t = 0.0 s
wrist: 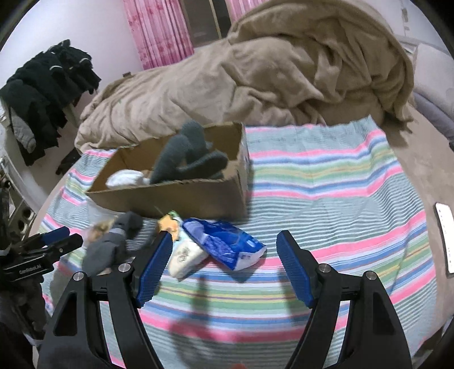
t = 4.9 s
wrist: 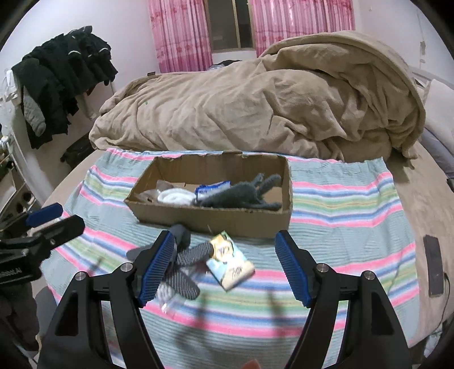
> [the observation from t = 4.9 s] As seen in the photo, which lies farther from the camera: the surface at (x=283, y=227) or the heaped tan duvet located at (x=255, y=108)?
the heaped tan duvet located at (x=255, y=108)
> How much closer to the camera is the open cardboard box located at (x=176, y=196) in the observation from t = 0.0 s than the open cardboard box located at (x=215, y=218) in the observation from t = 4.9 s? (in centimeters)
3.8cm
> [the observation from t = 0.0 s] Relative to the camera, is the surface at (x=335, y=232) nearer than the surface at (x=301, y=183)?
yes
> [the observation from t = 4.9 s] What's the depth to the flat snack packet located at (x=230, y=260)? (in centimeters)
19.9cm
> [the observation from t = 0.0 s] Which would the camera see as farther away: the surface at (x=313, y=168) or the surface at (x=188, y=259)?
the surface at (x=313, y=168)
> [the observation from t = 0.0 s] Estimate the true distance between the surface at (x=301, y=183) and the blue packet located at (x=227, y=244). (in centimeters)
15.4cm
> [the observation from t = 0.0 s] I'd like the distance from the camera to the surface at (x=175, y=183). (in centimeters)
17.0cm
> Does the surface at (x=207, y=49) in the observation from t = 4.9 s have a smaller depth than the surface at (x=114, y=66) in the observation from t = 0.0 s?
no
